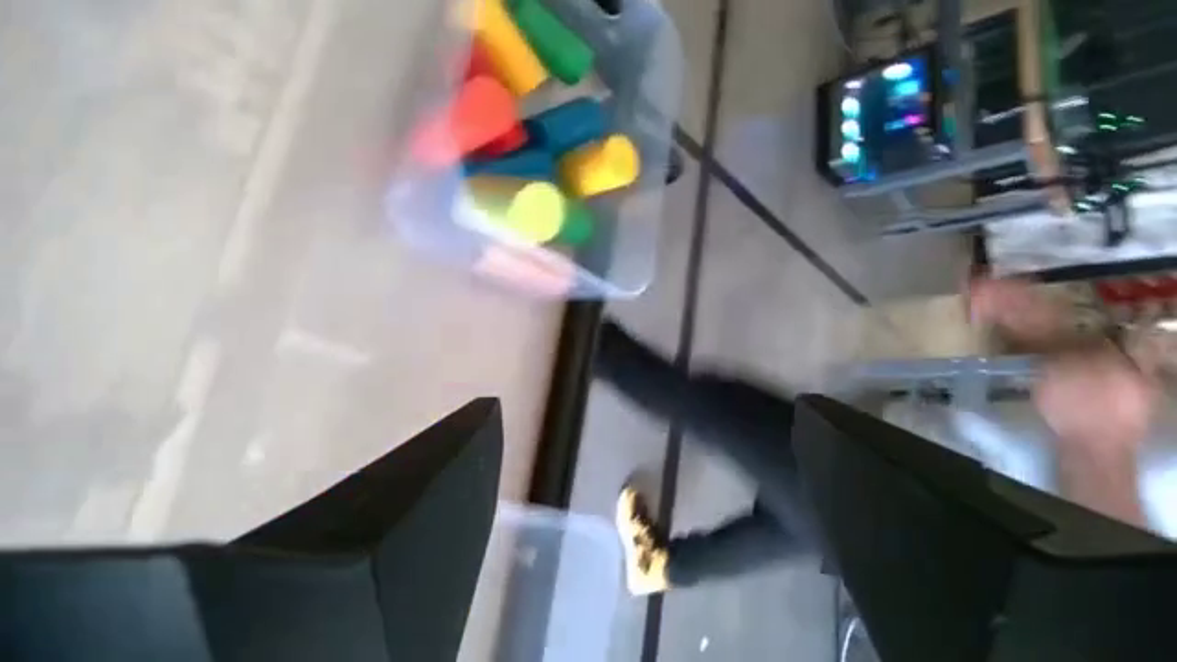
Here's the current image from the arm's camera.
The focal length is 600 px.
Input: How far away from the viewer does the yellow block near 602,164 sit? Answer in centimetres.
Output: 35.6 centimetres.
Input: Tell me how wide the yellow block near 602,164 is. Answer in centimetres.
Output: 2.8 centimetres.
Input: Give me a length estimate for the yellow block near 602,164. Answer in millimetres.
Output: 49 millimetres.
